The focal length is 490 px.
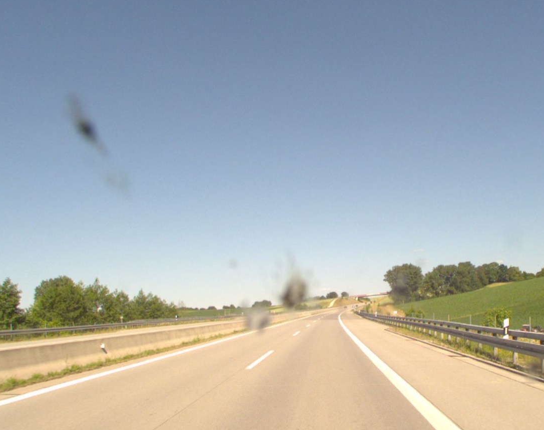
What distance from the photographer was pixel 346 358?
14.7 meters

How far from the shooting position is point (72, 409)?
7702 mm

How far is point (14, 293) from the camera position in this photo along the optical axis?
131 feet

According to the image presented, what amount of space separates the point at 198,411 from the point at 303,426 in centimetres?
204

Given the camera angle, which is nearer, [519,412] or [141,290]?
[519,412]

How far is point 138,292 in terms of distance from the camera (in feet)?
237

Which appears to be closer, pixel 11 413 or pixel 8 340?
pixel 11 413

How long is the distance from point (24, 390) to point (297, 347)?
39.7 ft

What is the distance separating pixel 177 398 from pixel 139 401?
0.68 metres

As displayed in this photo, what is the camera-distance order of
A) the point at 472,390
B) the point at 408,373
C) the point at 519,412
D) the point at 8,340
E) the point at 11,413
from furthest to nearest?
1. the point at 8,340
2. the point at 408,373
3. the point at 472,390
4. the point at 11,413
5. the point at 519,412

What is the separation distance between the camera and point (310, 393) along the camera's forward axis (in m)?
8.53

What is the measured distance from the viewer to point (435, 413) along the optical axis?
6.47m

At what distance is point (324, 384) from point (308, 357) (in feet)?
19.9

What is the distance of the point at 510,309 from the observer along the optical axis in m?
30.4

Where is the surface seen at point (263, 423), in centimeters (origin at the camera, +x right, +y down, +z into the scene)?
(-11, 278, 625)

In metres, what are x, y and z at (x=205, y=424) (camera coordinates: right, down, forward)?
(-0.91, 2.81, 6.36)

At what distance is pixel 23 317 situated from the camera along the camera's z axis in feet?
132

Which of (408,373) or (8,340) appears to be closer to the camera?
(408,373)

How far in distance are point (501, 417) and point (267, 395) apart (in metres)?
4.06

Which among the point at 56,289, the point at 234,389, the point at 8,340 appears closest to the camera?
the point at 234,389

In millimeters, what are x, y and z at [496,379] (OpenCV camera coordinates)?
(4764, 3389, 9448)

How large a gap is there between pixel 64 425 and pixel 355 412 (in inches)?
161

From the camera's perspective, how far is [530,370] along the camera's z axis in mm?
10622
